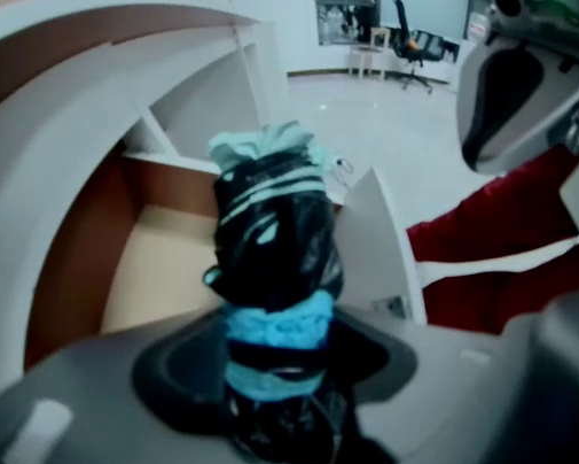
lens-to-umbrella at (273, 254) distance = 76 millimeters
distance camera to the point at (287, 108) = 1296 millimeters
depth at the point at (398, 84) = 1598 millimeters
